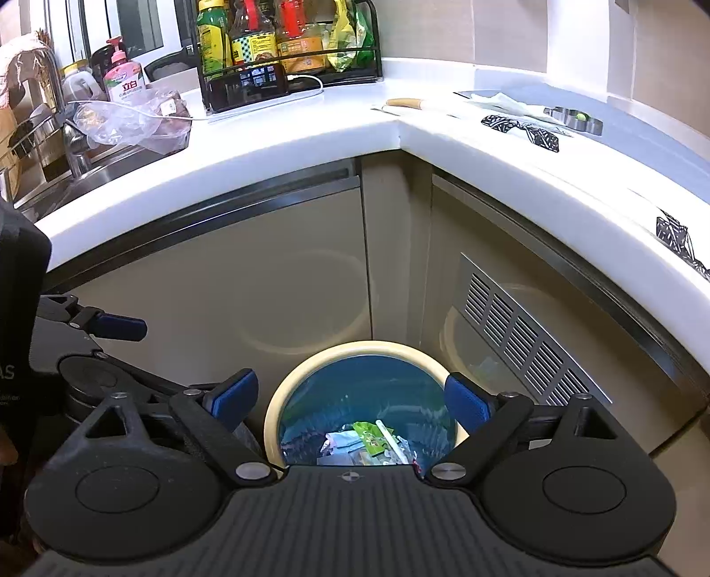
(1) Is the pink soap dispenser at x=124, y=75 nearer to the camera than the white counter at x=284, y=147, or the other way round?
Solution: the white counter
(2) Give the depth of pixel x=585, y=290 relative to the camera.
Solution: 21.2 cm
(3) Check whether the distance from the camera to the silver vent grille at x=527, y=337 is below 40 cm. Reply YES or NO.
Solution: YES
(4) How long would a straight line from the silver vent grille at x=527, y=337 to the white counter at x=284, y=147 be?
Solution: 31.1 cm
